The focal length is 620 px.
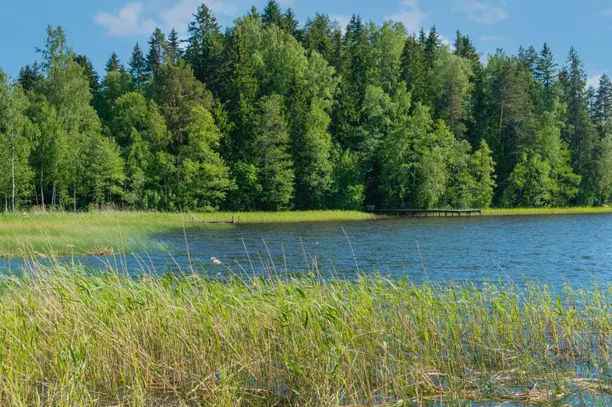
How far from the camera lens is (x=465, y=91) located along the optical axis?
7918cm

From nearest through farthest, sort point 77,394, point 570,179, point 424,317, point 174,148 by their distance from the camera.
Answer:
point 77,394
point 424,317
point 174,148
point 570,179

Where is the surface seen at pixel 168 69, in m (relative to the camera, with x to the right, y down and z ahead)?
(-15.67, -15.32, 69.63)

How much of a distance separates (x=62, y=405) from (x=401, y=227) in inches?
1681

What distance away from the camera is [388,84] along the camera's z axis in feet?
247

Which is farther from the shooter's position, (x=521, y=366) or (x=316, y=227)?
(x=316, y=227)

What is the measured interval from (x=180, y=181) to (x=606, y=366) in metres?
55.5

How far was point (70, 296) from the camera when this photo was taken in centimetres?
841

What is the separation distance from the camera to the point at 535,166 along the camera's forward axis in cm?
7410

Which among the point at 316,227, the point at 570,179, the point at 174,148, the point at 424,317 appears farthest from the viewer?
the point at 570,179

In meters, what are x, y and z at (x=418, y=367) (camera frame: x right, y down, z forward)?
(1.37, 2.01, 7.63)

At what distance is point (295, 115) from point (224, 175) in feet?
37.4

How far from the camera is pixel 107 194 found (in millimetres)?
60838

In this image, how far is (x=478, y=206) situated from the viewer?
71.7 metres

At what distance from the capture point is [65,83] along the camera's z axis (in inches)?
2641

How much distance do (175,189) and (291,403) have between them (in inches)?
2212

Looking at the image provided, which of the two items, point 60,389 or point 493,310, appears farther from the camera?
point 493,310

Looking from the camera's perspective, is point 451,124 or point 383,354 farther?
point 451,124

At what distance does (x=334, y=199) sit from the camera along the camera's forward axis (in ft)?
222

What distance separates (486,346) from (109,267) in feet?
19.3

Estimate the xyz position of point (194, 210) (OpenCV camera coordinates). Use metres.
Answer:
(-11.02, 0.68, 60.79)

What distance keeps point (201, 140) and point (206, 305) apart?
55.8 meters

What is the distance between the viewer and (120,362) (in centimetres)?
755
